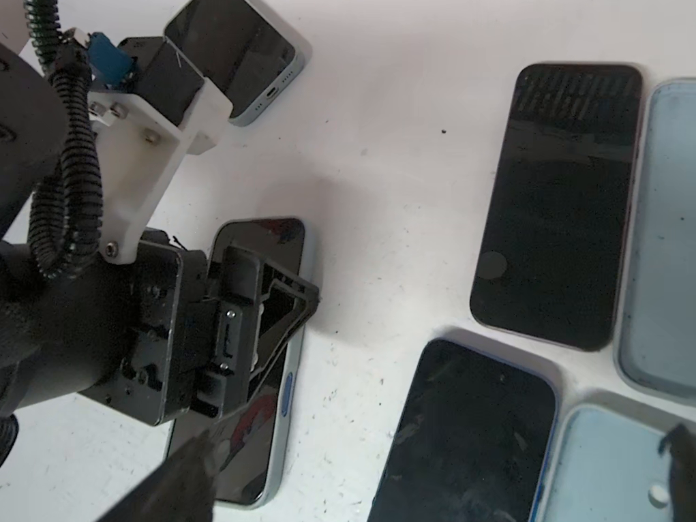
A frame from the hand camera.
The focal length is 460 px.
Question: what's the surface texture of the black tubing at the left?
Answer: ribbed, corrugated

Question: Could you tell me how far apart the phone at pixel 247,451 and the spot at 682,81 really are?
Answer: About 300 mm

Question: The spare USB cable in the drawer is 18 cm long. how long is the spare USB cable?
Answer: The spare USB cable is 18 cm long.

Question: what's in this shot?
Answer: A black robot gripper is over a phone on a white surface, with more phones and pale blue phone cases lying around it.

